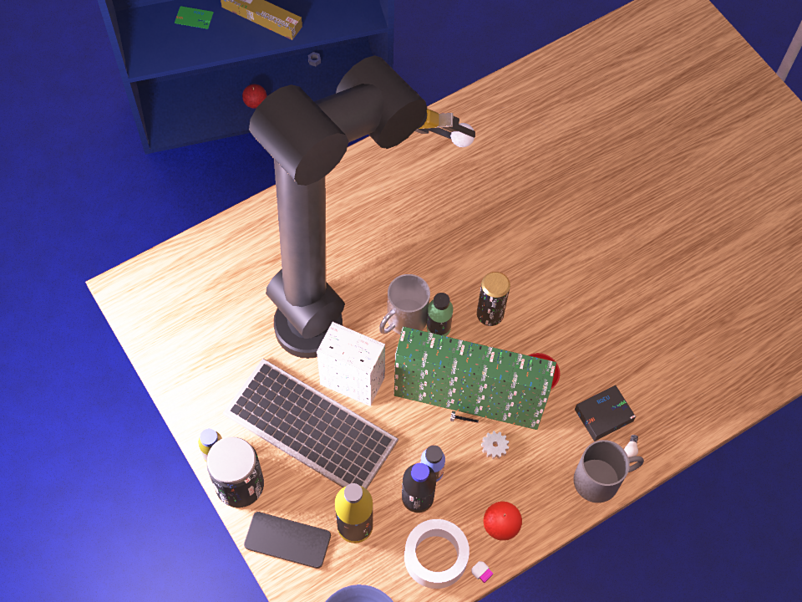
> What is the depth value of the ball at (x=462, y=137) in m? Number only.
2.18
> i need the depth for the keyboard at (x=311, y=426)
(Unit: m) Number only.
2.27
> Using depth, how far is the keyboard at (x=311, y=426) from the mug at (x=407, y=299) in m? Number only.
0.32
